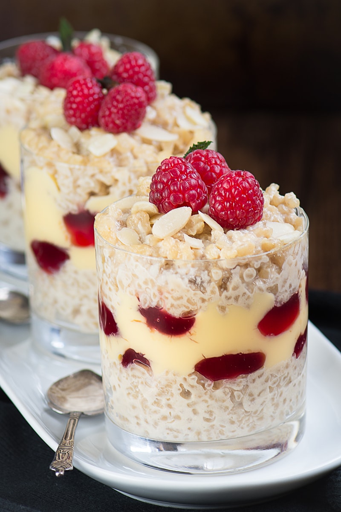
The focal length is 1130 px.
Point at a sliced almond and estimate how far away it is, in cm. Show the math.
Position in the image: (156, 133)
Endpoints: (135, 130), (177, 138)
Apparent span = sqrt((177 - 135)**2 + (138 - 130)**2) = 43 px
Physical span ~ 1.9 cm
Depth = focal length * physical span / apparent span = 1130 * 1.9 / 43 = 49.9 cm
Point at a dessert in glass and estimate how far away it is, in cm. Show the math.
Position in the image: (204, 318)
Endpoints: (202, 149), (207, 472)
Apparent span = sqrt((207 - 202)**2 + (472 - 149)**2) = 323 px
Physical span ~ 11.3 cm
Depth = focal length * physical span / apparent span = 1130 * 11.3 / 323 = 39.5 cm
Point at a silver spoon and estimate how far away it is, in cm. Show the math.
Position in the image: (74, 405)
Endpoints: (57, 476), (85, 369)
Apparent span = sqrt((85 - 57)**2 + (476 - 369)**2) = 111 px
Physical span ~ 4.4 cm
Depth = focal length * physical span / apparent span = 1130 * 4.4 / 111 = 44.8 cm
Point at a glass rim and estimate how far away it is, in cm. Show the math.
Position in the image: (205, 260)
Endpoints: (95, 245), (307, 234)
Apparent span = sqrt((307 - 95)**2 + (245 - 234)**2) = 212 px
Physical span ~ 7.2 cm
Depth = focal length * physical span / apparent span = 1130 * 7.2 / 212 = 38.4 cm
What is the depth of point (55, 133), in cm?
48.8
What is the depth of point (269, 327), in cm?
39.0
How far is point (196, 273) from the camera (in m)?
0.376
